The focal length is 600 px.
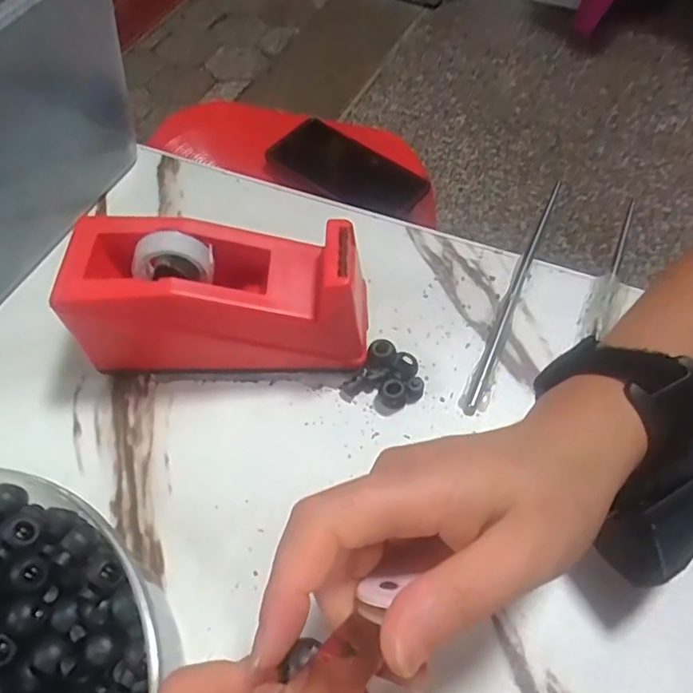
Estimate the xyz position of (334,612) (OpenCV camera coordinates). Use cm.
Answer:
(-0.4, 8.6, 19.3)

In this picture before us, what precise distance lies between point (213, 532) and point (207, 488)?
23 mm

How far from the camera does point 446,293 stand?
357mm

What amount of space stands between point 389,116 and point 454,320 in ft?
4.276

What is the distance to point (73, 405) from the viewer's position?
329 millimetres

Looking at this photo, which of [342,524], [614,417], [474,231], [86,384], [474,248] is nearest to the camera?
[342,524]

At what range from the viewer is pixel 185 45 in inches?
62.41

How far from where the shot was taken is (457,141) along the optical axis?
147.1 centimetres

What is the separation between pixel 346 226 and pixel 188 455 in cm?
14.3

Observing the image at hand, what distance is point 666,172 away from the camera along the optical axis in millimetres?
1471

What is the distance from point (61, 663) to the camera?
23.2 centimetres

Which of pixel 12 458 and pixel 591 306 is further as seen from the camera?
pixel 591 306

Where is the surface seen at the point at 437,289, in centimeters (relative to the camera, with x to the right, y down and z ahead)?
(5.4, -3.4, 36.0)

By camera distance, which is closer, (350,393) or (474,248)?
(350,393)

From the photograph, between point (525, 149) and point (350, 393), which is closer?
point (350, 393)

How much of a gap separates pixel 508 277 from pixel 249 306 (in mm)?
162

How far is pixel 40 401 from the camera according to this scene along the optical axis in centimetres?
32.9

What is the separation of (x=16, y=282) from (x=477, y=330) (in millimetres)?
281

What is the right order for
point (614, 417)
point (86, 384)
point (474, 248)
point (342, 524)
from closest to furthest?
point (342, 524) → point (614, 417) → point (86, 384) → point (474, 248)

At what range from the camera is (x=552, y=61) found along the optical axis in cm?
163.9

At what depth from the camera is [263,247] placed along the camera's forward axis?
0.314 metres

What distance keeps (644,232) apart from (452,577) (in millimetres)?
1356

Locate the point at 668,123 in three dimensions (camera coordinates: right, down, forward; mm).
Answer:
(865, -599, 1611)
